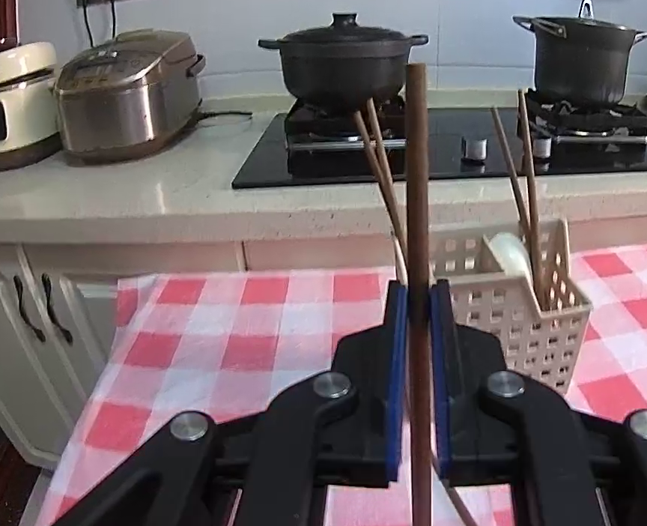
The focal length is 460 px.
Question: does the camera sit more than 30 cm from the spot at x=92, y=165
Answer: Yes.

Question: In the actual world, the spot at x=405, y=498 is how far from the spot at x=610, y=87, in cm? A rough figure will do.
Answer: 75 cm.

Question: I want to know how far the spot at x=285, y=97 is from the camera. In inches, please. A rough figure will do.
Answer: 41 in.

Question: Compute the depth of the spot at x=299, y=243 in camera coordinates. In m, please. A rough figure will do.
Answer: 0.58 m.

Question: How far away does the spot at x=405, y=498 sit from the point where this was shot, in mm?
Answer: 309 mm.

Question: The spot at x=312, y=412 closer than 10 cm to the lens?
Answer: Yes.

